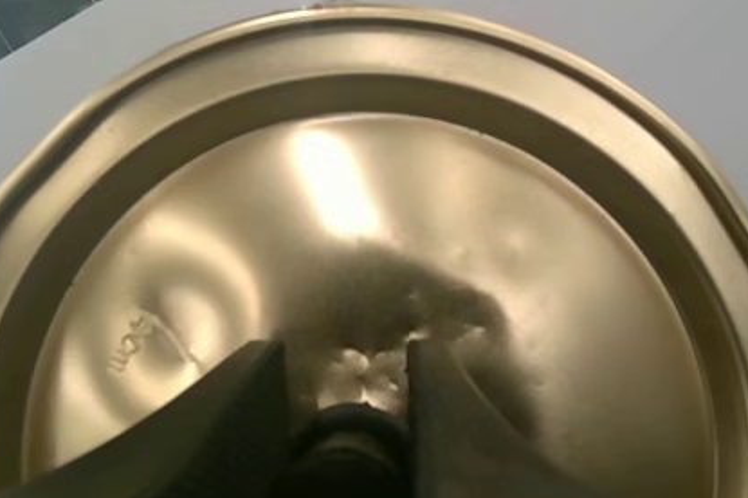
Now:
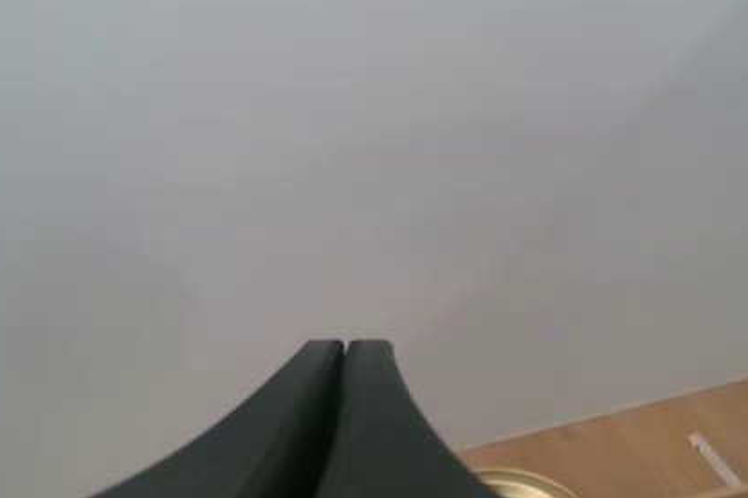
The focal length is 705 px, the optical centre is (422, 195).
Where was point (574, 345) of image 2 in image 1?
out of view
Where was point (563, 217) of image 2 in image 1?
out of view
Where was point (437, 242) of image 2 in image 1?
out of view
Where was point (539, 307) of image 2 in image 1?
out of view
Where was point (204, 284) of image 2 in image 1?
out of view
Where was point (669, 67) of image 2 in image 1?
out of view
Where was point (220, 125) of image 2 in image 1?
out of view
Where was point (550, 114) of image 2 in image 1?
out of view
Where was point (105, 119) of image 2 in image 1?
out of view
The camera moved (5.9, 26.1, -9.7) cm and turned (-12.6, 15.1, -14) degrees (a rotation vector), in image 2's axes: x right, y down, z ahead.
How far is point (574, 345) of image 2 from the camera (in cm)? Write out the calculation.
In image 1: out of view, so can't triangulate
Estimated depth ≈ 70.7 cm
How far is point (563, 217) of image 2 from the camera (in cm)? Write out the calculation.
In image 1: out of view, so can't triangulate
Estimated depth ≈ 64.4 cm
